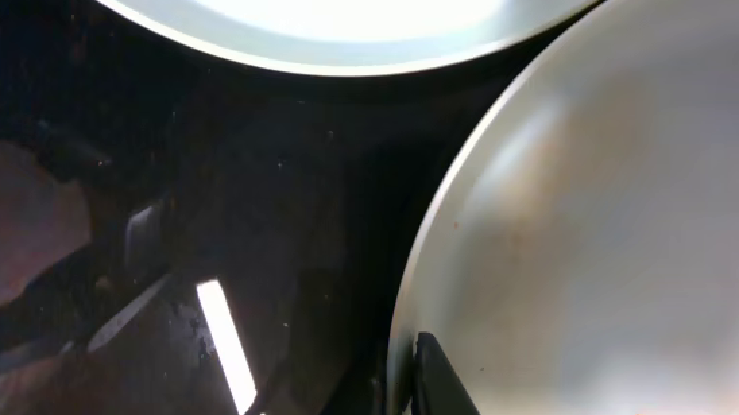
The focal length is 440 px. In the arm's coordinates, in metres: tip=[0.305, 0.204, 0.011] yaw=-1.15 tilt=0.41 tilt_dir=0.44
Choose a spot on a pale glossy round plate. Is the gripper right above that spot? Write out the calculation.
Pale glossy round plate: pixel (641, 214)
Where the gripper would land: (394, 343)
Gap right in the picture ≈ 0.063 m
Gap up in the picture ≈ 0.034 m
Picture right, in the arm's axes = (cos(yaw), sin(yaw)) = (cos(-1.15), sin(-1.15)) = (0.408, -0.913)
Picture up, in the arm's axes = (-sin(yaw), cos(yaw)) = (0.913, 0.408)
Move = gap right × picture right + gap up × picture up = 0.063 × (0.408, -0.913) + 0.034 × (0.913, 0.408) = (0.057, -0.044) m
Goal = tip + move = (0.305, 0.204) + (0.057, -0.044) = (0.362, 0.160) m
Length of the move = √(0.057² + (-0.044)²) = 0.072 m
Lined up (within 0.02 m)? 0.072 ≥ 0.02, so no
